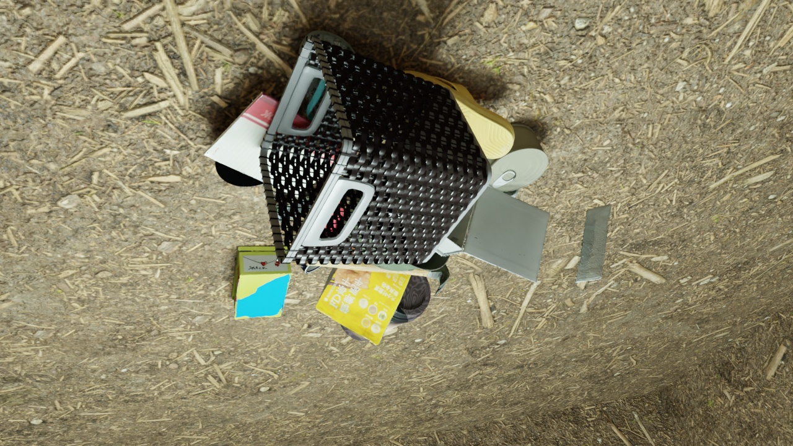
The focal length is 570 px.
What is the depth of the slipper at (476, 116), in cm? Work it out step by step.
Edge pixels: (412, 70), (496, 159)
Real size across the view ~ 21.6 cm
Size in the image = sqrt((496 - 412)**2 + (159 - 70)**2) = 122 px
Distance = focal length * real size / size in the image = 570 * 21.6 / 122 = 100.9 cm
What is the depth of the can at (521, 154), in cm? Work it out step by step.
Edge pixels: (531, 128), (498, 190)
Real size across the view ~ 14.3 cm
Size in the image = sqrt((531 - 498)**2 + (190 - 128)**2) = 70 px
Distance = focal length * real size / size in the image = 570 * 14.3 / 70 = 116.4 cm
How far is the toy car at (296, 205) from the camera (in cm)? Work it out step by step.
Edge pixels: (275, 197), (316, 197)
Real size across the view ~ 8.5 cm
Size in the image = 316 - 275 = 41 px
Distance = focal length * real size / size in the image = 570 * 8.5 / 41 = 118.2 cm
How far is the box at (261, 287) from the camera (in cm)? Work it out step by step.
Edge pixels: (261, 246), (261, 317)
Real size across the view ~ 16.8 cm
Size in the image = 317 - 246 = 71 px
Distance = focal length * real size / size in the image = 570 * 16.8 / 71 = 134.9 cm
